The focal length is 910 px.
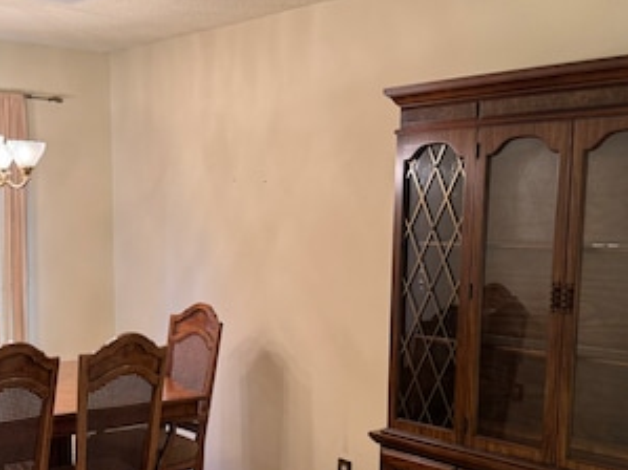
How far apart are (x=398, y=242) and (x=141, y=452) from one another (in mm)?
1301

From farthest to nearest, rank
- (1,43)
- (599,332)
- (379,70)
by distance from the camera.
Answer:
1. (1,43)
2. (379,70)
3. (599,332)

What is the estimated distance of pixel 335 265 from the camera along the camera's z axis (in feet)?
14.5

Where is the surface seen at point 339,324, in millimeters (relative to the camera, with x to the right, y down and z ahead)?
(117, 431, 4396)

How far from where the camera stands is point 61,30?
5.02 metres

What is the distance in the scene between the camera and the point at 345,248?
4367 millimetres

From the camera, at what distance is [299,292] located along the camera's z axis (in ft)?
15.1

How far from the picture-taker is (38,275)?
5519 mm

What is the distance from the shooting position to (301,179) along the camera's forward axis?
4.59m

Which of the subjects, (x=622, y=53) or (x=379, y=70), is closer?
(x=622, y=53)

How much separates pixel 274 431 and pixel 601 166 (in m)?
2.38

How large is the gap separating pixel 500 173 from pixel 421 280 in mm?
512

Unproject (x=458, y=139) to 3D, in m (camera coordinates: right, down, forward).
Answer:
(0.51, -0.33, 3.40)

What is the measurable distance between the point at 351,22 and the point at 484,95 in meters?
1.24

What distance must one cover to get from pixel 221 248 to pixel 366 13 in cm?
151

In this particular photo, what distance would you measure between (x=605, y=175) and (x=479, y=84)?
0.54 meters

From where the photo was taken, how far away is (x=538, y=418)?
317 cm

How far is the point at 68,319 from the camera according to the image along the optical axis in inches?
222

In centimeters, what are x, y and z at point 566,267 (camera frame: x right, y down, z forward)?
(81, 11, 309)

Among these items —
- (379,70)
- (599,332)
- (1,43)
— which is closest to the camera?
(599,332)

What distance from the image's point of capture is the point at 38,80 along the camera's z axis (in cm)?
549

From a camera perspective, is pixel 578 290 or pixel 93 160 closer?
pixel 578 290
